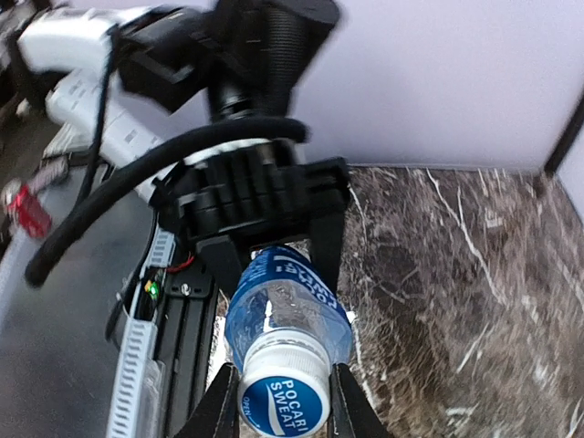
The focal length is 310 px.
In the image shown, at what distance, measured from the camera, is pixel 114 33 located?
0.181 meters

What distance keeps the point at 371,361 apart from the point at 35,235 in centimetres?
62.8

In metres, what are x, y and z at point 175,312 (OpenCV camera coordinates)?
(-0.149, 0.128, 0.402)

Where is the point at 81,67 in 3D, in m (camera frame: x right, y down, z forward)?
(-0.189, -0.143, 0.226)

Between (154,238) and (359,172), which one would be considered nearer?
(154,238)

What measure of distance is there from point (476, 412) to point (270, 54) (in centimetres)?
43.6

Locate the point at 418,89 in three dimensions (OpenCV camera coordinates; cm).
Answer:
(22.9, -22.1, 46.6)

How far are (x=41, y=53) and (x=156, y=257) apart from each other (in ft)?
1.089

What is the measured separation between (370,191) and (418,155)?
157 millimetres

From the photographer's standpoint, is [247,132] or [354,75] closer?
[247,132]

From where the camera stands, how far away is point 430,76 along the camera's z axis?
44.4 centimetres

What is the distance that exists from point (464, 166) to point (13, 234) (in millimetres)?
990

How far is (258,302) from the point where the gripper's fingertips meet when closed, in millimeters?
34

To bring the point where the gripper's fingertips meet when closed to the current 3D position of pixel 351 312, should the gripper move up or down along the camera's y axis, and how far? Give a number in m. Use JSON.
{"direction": "down", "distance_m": 0.070}

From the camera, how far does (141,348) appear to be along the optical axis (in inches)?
14.51

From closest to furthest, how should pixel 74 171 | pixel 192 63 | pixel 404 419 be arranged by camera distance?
1. pixel 192 63
2. pixel 404 419
3. pixel 74 171

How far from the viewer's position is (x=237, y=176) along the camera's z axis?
0.157 metres

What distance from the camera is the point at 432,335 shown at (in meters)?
0.361

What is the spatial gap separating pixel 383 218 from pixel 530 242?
0.282 m

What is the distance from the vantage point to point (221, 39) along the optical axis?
0.167 metres

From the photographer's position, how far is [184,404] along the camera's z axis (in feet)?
1.065

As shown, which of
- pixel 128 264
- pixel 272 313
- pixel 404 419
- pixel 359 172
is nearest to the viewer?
pixel 272 313

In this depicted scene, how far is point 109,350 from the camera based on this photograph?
366 mm

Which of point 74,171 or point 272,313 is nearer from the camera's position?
point 272,313

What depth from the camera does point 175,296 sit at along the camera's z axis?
1.354 ft

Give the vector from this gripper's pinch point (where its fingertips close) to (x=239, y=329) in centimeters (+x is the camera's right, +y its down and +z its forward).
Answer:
(-1.7, -0.9, 2.2)

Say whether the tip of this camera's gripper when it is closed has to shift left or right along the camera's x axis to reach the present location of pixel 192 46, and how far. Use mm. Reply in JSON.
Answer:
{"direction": "left", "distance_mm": 60}
